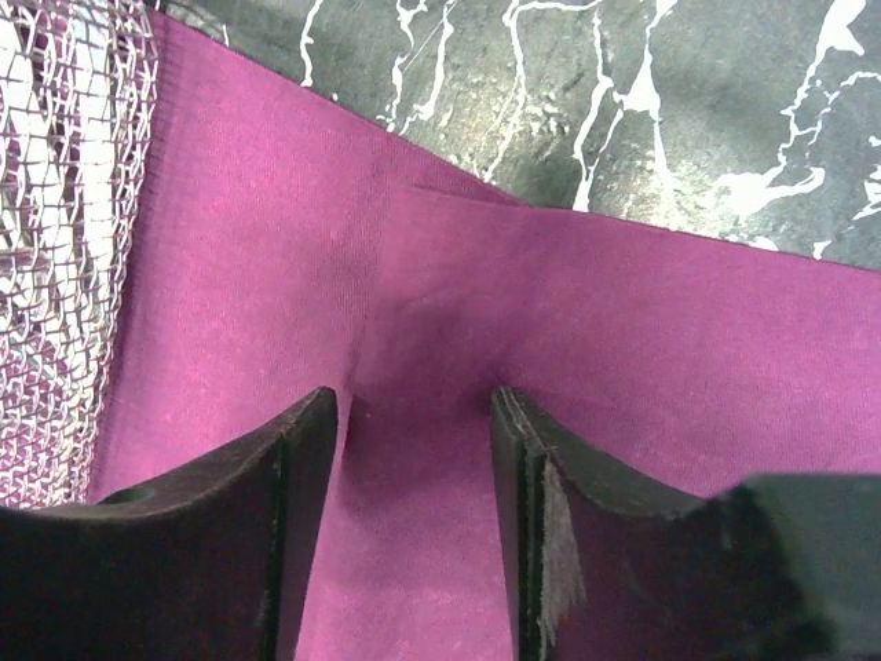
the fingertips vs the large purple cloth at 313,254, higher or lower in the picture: Lower
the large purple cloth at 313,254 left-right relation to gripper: Left
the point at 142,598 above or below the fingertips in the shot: Below
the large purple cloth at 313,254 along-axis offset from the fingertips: 3.3 centimetres
